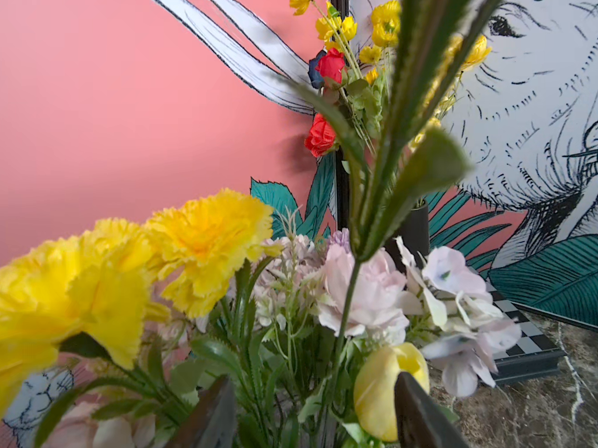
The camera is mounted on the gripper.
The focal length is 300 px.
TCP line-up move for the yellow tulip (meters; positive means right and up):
(+0.03, -0.04)
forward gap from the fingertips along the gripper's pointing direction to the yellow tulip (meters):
0.02
